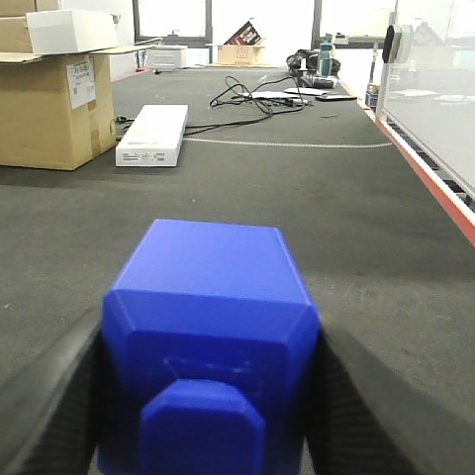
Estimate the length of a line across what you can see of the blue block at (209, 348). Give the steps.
Physical size ≈ 4.2 cm
Edge pixels: (106, 346), (312, 350)
Apparent size = √((312 − 106)² + (350 − 346)²) = 206 px
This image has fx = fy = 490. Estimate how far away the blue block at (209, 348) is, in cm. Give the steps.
Distance = focal length × physical size ÷ apparent size = 490 × 4.2 ÷ 206 = 10.0 cm
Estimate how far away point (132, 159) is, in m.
1.13
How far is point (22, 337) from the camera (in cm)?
53.3
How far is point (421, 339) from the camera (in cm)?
53.2
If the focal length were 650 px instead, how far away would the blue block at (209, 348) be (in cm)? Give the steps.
Distance = focal length × physical size ÷ apparent size = 650 × 4.2 ÷ 206 = 13.3 cm
